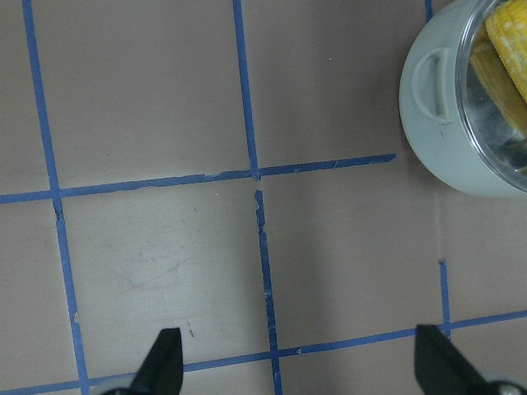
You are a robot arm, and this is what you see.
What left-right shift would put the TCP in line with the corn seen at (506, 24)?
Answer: 24.6 cm to the right
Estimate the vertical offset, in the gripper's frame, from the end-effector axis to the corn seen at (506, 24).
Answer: 21.8 cm up
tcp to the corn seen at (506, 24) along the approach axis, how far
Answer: 27.0 cm
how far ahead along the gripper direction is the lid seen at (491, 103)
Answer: 31.6 cm
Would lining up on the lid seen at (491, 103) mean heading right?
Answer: yes
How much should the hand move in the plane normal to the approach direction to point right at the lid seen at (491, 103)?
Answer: 26.1 cm to the right, 14.1 cm up
